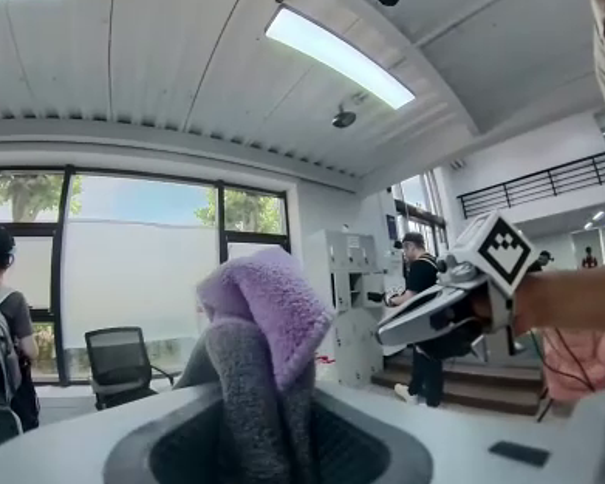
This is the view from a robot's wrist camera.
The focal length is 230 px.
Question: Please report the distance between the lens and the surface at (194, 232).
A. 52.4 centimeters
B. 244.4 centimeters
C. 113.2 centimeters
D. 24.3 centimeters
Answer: B. 244.4 centimeters

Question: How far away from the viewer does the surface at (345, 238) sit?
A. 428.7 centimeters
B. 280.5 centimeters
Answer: B. 280.5 centimeters

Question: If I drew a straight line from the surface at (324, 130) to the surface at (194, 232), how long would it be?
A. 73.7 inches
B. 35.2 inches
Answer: A. 73.7 inches

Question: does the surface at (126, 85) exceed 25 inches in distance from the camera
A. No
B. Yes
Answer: B. Yes

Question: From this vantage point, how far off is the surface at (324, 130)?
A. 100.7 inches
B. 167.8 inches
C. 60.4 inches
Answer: A. 100.7 inches

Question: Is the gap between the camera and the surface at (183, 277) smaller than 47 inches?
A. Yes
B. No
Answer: B. No

